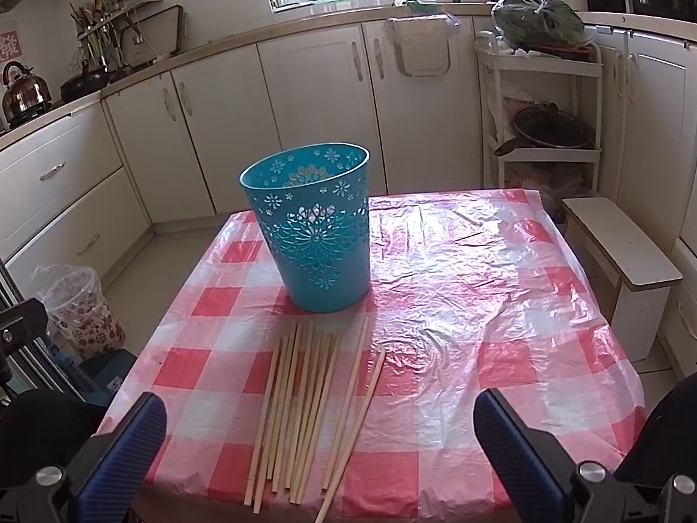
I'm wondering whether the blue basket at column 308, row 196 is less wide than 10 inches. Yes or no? Yes
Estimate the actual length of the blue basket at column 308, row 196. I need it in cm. Somewhere around 19.0 centimetres.
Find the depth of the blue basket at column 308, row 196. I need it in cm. The depth is 32.7 centimetres.
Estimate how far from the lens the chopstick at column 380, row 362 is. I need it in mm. It's 348 millimetres away.
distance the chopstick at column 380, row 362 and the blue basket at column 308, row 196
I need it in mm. I'd say 167 millimetres.
